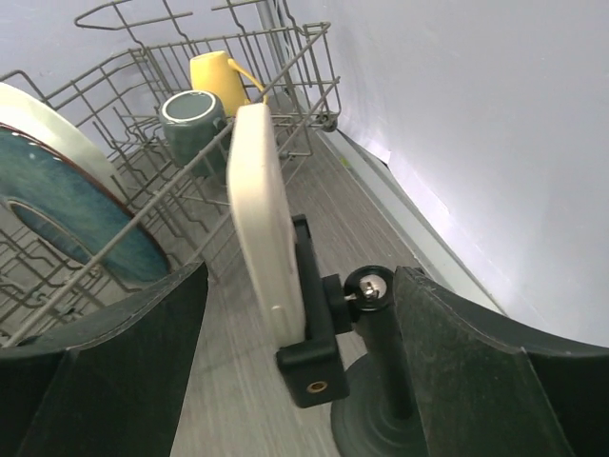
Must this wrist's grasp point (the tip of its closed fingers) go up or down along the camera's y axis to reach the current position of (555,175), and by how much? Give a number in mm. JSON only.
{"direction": "up", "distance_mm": 51}

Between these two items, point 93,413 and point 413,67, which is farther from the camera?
point 413,67

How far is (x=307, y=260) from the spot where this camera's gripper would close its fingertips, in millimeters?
24

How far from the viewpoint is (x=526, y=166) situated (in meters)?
0.254

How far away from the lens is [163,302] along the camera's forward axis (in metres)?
0.105

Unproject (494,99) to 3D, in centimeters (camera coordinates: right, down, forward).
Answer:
(13.1, -8.9, 25.6)

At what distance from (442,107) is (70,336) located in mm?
328

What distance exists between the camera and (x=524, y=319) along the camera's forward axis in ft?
1.042

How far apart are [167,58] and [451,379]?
763 mm

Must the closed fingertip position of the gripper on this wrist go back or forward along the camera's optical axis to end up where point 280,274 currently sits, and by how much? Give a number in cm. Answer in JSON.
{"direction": "back", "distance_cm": 3.0}

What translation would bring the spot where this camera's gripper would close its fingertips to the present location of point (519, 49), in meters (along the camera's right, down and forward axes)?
(0.128, -0.123, 0.066)

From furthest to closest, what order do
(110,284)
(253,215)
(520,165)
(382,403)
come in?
1. (110,284)
2. (382,403)
3. (520,165)
4. (253,215)

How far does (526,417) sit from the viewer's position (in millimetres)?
63

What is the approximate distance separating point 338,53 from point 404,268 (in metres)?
0.459

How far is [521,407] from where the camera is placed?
6.2 cm

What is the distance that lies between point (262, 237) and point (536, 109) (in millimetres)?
206

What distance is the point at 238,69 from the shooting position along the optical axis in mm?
565

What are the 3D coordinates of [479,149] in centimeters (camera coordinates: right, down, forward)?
(14.1, -6.3, 30.1)

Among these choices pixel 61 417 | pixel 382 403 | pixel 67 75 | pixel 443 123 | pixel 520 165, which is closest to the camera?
pixel 61 417

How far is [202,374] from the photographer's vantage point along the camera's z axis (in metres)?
0.359

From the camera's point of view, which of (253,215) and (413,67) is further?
(413,67)

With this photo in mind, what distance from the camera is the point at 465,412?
8.4cm

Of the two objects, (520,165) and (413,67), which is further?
(413,67)

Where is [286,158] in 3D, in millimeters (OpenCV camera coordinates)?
(-29, -105, 563)

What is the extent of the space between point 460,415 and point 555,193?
20.8cm

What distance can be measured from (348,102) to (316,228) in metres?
0.220

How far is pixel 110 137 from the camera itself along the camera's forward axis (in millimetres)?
751
